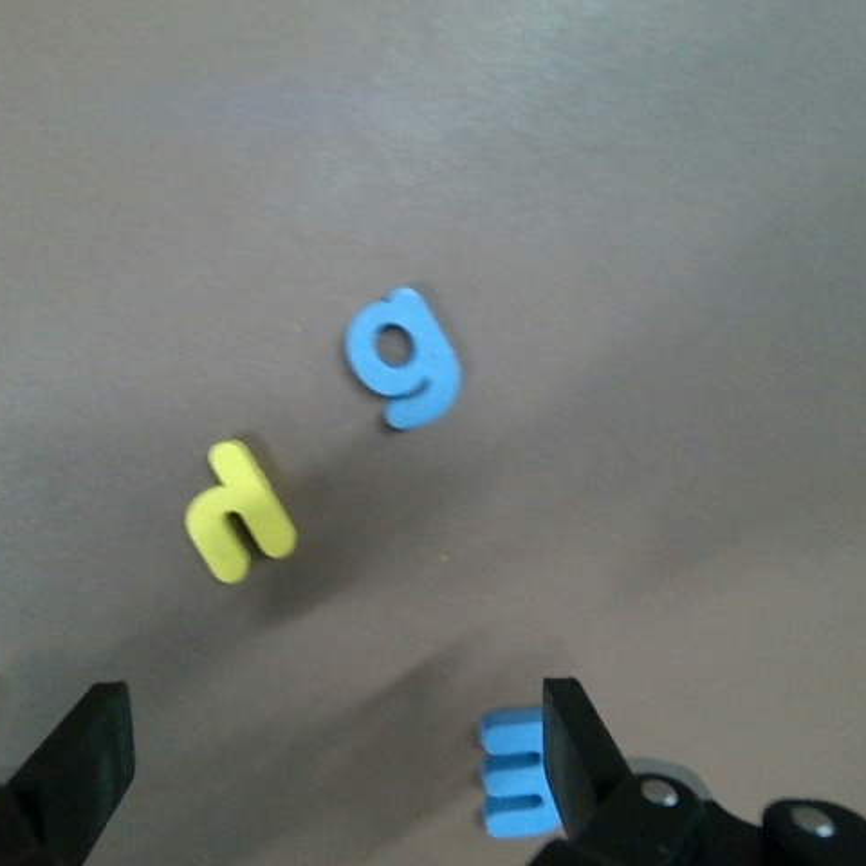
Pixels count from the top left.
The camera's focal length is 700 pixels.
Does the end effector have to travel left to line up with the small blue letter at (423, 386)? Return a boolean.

false

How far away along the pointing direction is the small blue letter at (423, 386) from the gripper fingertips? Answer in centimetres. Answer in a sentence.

Along where the gripper points, the separation between its tips and the small blue letter at (423, 386) is 2.5cm.

